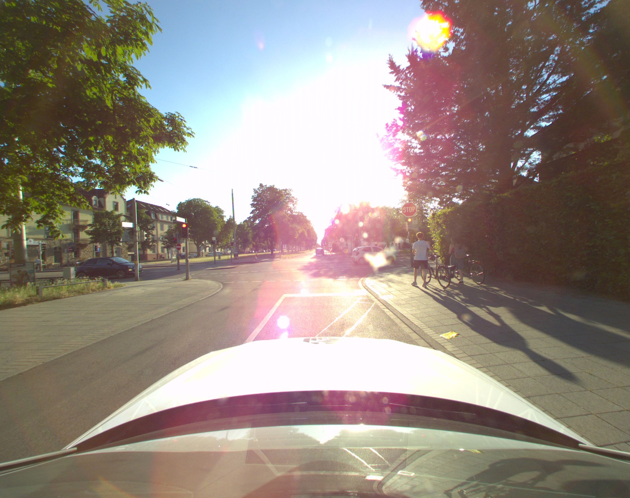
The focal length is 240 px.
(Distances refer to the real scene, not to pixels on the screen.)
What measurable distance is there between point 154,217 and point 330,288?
76.1 metres

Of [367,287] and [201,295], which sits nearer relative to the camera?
[201,295]

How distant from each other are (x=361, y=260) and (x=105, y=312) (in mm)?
15733

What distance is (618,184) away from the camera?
4577 millimetres

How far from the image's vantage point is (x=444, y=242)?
11529mm

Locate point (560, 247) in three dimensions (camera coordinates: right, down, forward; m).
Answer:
(6.11, 0.01, 5.98)

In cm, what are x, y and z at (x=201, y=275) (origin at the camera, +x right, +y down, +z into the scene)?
(-803, 184, 1601)

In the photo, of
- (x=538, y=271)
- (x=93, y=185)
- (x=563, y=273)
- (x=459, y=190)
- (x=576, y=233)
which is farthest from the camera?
(x=459, y=190)

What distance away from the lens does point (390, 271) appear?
44.2 ft

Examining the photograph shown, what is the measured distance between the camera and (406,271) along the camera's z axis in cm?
1262

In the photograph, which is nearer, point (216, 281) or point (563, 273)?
point (563, 273)

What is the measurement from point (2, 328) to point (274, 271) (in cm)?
1202

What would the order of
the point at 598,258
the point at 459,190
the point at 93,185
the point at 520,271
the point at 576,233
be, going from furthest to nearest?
the point at 459,190, the point at 93,185, the point at 520,271, the point at 576,233, the point at 598,258

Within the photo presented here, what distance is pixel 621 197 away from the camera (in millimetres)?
4422

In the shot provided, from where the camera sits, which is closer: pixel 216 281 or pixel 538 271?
pixel 538 271

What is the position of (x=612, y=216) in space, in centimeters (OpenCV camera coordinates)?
(598, -62, 481)

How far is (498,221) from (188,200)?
219 ft

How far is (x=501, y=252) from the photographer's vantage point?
307 inches

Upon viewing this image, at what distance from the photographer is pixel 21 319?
5.23m

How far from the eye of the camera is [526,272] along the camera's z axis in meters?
7.15

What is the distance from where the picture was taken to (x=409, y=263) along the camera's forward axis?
699 inches

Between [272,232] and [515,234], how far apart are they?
3754 centimetres

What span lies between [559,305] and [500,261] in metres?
3.64
